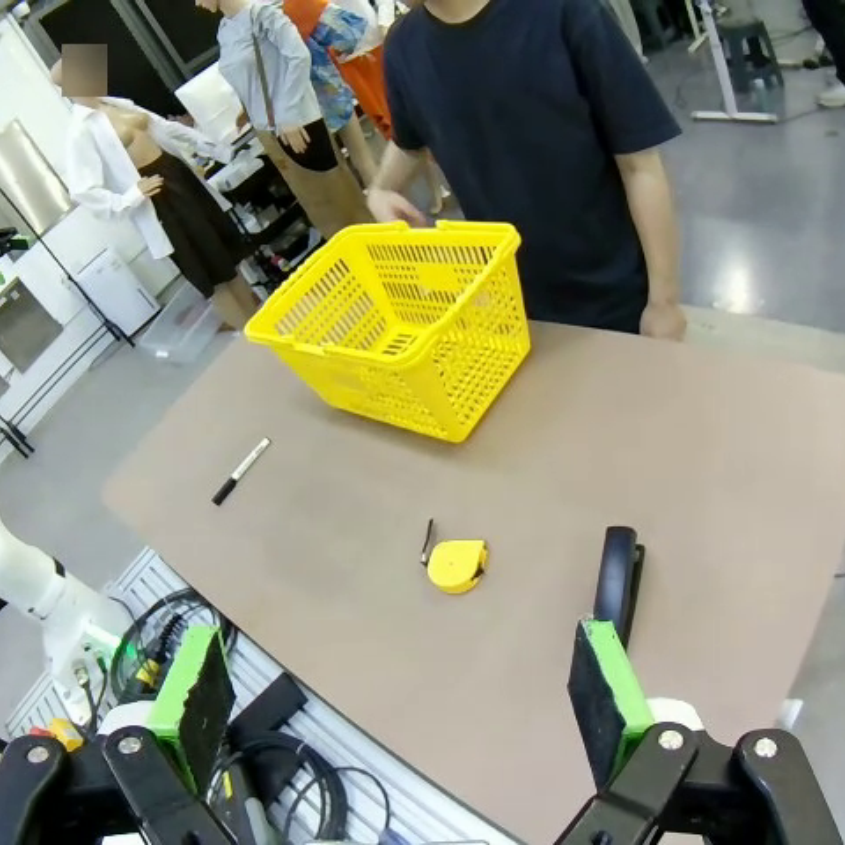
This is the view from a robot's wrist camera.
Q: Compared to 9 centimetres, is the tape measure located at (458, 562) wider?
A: No.
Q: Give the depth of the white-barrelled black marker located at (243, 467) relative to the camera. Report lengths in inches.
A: About 39.3 inches.
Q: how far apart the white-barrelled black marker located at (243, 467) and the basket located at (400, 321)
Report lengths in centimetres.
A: Close to 34.8 centimetres.
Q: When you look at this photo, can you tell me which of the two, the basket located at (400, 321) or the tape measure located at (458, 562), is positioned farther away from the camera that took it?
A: Probably the basket.
